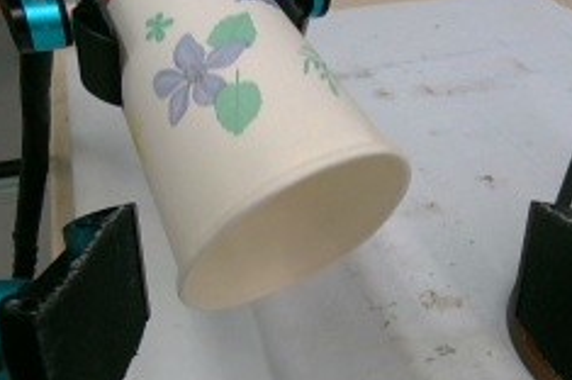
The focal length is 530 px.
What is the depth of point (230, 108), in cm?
11.7
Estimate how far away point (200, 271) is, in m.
0.119
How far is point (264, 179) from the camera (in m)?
0.108
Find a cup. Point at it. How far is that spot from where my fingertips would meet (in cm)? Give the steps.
Where the fingertips would meet: pixel (330, 295), depth ≈ 11.2 cm
Cup: pixel (276, 174), depth ≈ 10.8 cm
Ahead = object depth − fingertip depth = 10.8 − 11.2 = -0.4 cm
Right of the fingertips ≈ -1.1 cm
Down from the fingertips ≈ -2.5 cm
Total distance = √(ahead² + right² + down²) = √((-0.4)² + (-1.1)² + (-2.5)²) = 2.8 cm
